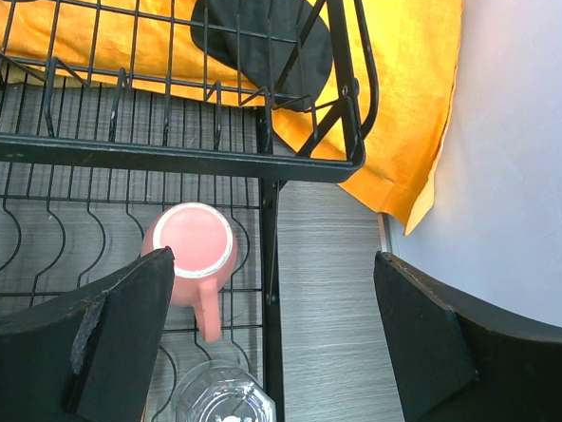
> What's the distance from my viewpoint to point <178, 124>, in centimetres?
42.5 centimetres
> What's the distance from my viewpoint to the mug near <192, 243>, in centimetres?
27.0 centimetres
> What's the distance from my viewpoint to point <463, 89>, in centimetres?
41.5 centimetres
